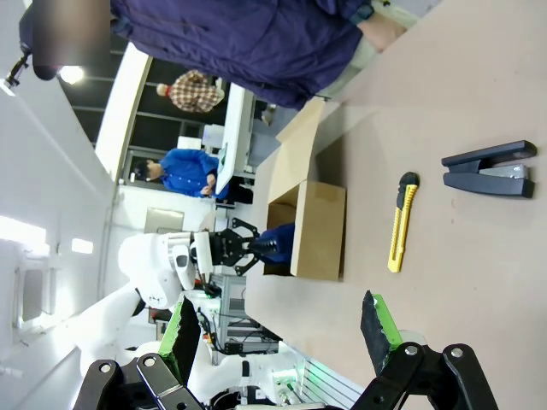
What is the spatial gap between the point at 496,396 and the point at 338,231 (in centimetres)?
40.5

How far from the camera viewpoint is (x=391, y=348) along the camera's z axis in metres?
0.115

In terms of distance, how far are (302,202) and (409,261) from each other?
0.230 m

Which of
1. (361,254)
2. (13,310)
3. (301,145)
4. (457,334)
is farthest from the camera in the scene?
(13,310)

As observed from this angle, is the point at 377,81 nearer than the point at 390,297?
No

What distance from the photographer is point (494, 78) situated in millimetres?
279

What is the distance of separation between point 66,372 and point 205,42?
4.075 m

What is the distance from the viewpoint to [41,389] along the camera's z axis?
211.1 cm

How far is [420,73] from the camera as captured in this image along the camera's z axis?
41.4cm

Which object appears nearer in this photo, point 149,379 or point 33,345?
point 149,379

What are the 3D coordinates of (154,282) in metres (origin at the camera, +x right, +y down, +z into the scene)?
(-0.267, 0.156, 0.651)

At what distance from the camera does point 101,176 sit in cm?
474.7

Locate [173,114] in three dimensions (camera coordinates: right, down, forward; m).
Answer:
(-2.229, -2.181, 6.499)

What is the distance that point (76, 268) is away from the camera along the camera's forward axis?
12.266 ft

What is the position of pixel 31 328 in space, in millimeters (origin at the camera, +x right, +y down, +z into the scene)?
(-2305, 1103, 2161)

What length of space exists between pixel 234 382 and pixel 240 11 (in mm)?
1066

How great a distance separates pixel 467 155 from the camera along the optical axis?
0.963 ft

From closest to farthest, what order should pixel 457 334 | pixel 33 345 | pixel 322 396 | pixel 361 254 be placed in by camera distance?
pixel 457 334
pixel 361 254
pixel 322 396
pixel 33 345

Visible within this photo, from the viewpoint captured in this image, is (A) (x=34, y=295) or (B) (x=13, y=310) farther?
(A) (x=34, y=295)

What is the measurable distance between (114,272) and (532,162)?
6461 mm

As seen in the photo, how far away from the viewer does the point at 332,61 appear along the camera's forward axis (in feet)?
2.208

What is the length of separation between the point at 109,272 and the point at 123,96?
381.5 centimetres

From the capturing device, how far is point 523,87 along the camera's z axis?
0.241 meters
